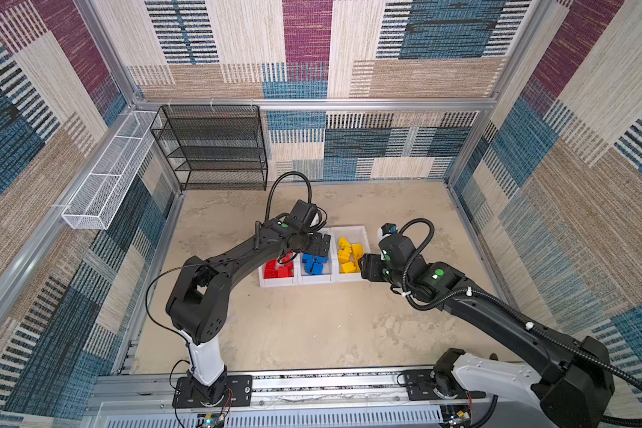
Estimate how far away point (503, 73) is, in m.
0.890
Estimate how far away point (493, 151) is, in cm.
99.3
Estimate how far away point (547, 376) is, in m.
0.431
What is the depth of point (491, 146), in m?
1.002
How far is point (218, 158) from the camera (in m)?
1.162
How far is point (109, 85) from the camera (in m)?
0.845
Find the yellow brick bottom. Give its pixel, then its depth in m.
(347, 268), 0.930 m
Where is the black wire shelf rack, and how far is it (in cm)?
(208, 147), 111.8 cm
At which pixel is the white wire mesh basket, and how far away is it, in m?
(96, 204), 0.713 m
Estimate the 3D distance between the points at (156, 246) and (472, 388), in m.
1.076
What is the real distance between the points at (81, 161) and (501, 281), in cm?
132.2
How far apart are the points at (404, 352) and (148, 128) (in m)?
1.001
